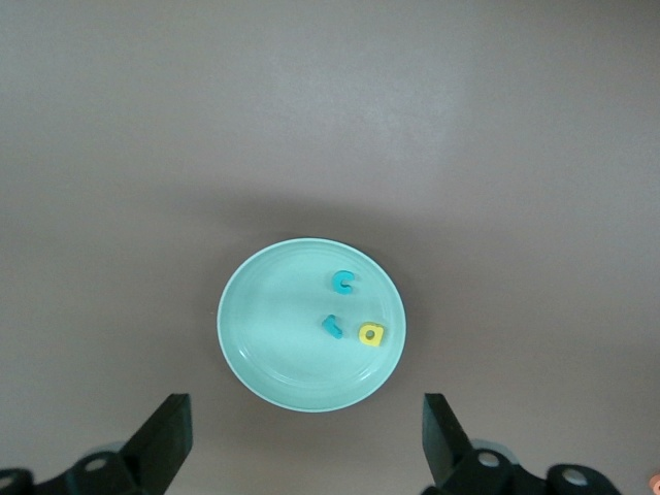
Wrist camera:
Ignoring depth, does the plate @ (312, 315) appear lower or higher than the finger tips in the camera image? In the camera image, the plate @ (312, 315) appears higher than the finger tips.
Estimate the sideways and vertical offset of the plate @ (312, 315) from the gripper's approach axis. Move 0.5 in to the left and 1.2 in down.
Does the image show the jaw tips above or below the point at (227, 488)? In the image, the jaw tips are above the point at (227, 488).
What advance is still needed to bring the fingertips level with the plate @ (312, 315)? Around 10.8 in to go.
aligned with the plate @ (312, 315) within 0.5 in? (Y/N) N.
